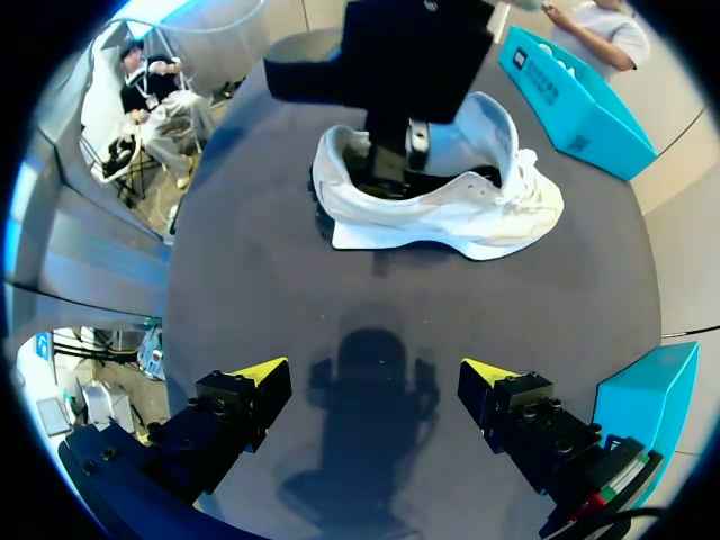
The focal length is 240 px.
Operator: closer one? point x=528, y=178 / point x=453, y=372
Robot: point x=528, y=178
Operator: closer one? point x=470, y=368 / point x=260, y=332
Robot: point x=470, y=368
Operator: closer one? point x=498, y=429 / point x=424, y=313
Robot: point x=498, y=429
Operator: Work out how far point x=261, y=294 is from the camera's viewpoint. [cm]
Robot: 24.3
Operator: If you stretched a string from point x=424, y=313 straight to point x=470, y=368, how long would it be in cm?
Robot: 14.4
